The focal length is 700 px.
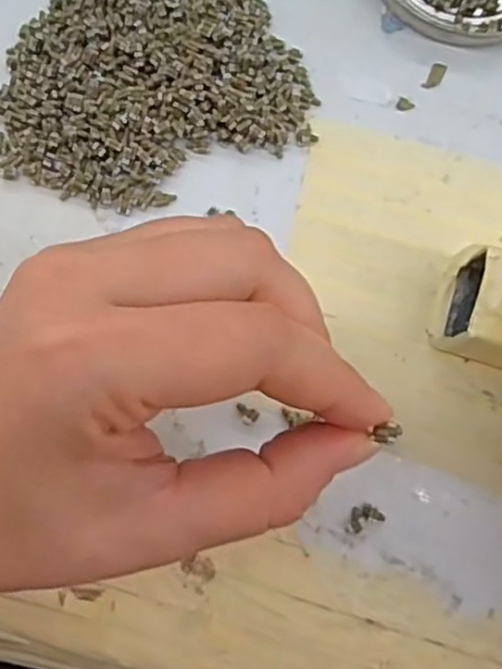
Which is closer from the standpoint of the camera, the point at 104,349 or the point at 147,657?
the point at 104,349

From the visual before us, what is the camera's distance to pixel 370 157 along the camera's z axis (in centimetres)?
25.6

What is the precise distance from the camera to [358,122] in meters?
0.257

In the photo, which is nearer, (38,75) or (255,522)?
(255,522)

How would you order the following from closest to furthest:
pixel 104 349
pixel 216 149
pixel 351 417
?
pixel 104 349 < pixel 351 417 < pixel 216 149

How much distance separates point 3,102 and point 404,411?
0.179m

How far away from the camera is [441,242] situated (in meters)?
0.252

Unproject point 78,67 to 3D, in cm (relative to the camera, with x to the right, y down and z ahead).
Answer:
(-6.3, -9.8, 24.2)

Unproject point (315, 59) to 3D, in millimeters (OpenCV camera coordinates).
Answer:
(24, -104, 259)

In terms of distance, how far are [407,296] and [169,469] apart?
0.401 feet

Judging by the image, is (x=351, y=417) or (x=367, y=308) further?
(x=367, y=308)

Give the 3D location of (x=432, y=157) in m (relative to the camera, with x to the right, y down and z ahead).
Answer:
(0.065, -0.065, 0.257)

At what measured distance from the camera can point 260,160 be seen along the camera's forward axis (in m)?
0.252

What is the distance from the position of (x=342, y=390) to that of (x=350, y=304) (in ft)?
0.313

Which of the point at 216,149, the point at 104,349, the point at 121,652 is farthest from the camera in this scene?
the point at 216,149

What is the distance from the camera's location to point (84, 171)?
0.240m

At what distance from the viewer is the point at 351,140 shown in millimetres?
256

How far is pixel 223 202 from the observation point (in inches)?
9.80

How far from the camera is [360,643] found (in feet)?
0.769

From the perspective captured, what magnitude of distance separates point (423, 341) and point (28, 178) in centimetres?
15.1

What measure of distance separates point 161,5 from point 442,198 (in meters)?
0.126

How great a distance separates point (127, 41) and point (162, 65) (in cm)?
1.6

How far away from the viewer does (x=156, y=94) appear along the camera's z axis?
241mm
